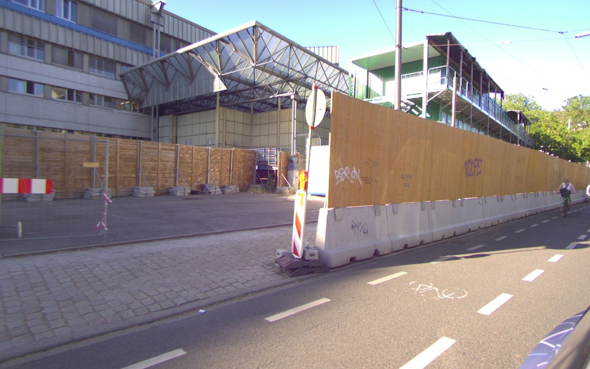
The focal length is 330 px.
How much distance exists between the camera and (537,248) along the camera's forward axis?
26.1ft

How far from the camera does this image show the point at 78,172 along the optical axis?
43.6 feet

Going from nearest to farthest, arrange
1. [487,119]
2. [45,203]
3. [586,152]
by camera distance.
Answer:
1. [45,203]
2. [487,119]
3. [586,152]

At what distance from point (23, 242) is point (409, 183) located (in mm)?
8013

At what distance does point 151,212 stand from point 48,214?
8.64 feet

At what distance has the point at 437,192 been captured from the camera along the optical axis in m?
8.94

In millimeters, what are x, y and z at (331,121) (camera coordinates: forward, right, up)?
(5802, 637, 1065)

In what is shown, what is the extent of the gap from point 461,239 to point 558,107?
89382 mm

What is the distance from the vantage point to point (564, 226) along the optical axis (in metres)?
11.8

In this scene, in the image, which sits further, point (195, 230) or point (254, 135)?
point (254, 135)

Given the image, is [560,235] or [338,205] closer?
[338,205]

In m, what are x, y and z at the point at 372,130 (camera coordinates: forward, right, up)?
(6.68, 1.54, 1.04)

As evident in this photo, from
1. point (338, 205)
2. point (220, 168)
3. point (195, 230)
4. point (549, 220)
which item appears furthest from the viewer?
point (220, 168)

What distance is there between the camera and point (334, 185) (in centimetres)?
598

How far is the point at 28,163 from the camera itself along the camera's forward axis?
1188 centimetres

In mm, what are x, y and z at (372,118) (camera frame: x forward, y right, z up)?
(6658, 1544, 1264)

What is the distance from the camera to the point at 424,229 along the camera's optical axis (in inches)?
326

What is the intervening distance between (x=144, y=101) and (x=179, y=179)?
1236cm

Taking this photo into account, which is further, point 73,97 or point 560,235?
point 73,97

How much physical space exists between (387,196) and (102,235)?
612 cm

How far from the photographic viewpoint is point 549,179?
1829 centimetres

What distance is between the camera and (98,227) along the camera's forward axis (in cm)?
769

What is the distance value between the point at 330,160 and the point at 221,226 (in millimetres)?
4116
